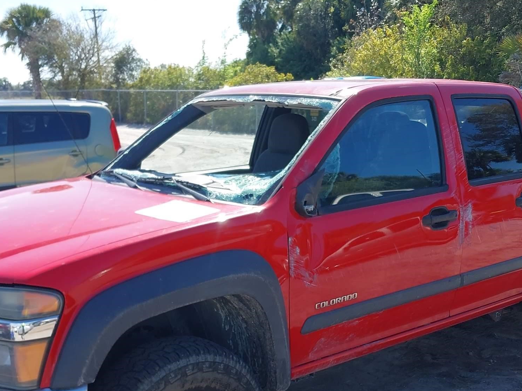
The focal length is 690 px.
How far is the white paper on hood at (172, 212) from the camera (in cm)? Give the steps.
Opposite edges: (136, 213), (218, 210)
Actual span: about 38.5 cm
Span in the image = sqrt((218 - 136)^2 + (213 - 210)^2) = 82 px
Depth = focal length * actual span / span in the image = 690 * 38.5 / 82 = 324.0 cm
